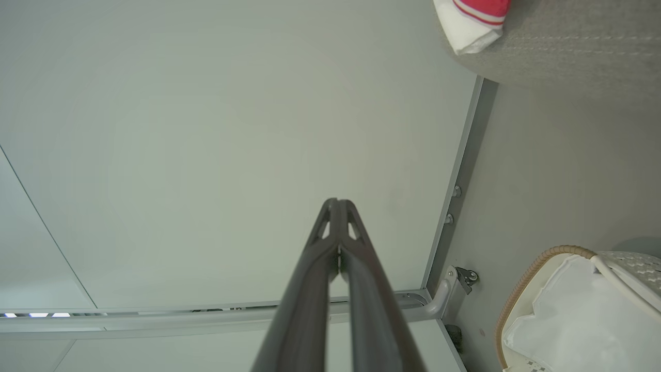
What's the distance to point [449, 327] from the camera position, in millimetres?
834 millimetres.
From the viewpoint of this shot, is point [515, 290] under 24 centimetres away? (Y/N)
N.
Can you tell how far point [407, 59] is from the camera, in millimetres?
569 millimetres from the camera.
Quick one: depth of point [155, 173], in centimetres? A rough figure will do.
I'd say 64 centimetres.
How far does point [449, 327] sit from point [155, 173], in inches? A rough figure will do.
Just about 40 inches.
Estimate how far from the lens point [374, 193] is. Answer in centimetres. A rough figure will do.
It's about 73 centimetres away.
